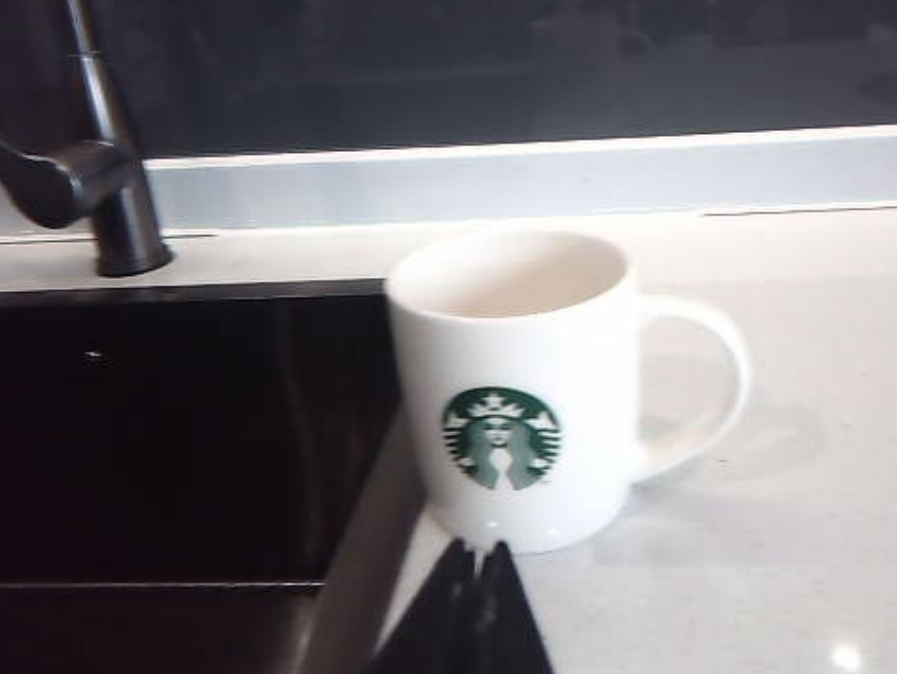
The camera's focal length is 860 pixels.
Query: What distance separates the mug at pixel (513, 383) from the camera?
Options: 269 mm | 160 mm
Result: 269 mm
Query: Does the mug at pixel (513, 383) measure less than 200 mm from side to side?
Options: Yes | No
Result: Yes
